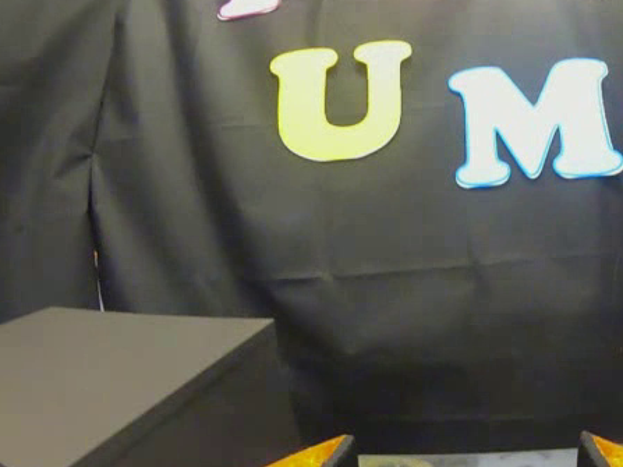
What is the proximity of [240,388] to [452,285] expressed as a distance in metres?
0.630

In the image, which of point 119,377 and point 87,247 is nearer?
point 119,377

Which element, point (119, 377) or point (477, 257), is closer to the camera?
point (119, 377)

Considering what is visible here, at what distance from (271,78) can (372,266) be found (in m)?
0.570

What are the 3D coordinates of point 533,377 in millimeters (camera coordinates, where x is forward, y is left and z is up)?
(827, -447, -349)

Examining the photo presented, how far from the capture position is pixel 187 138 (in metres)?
1.085

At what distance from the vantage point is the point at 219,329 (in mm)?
431

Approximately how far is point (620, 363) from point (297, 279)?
0.742 meters

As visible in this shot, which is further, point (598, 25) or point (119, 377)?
point (598, 25)

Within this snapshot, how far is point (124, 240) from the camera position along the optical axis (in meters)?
1.066

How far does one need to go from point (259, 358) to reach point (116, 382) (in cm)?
15.2

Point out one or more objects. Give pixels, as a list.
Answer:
- grey box-like block (91, 406)

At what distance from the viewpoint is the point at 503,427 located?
85.4 centimetres

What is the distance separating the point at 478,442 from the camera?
87.8 cm

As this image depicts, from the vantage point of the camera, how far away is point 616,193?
0.767 metres

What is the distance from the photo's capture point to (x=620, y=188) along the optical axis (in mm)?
765

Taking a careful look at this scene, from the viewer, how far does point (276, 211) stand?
1.025 meters

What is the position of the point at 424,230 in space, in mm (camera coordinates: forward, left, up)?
(915, -230, 7)
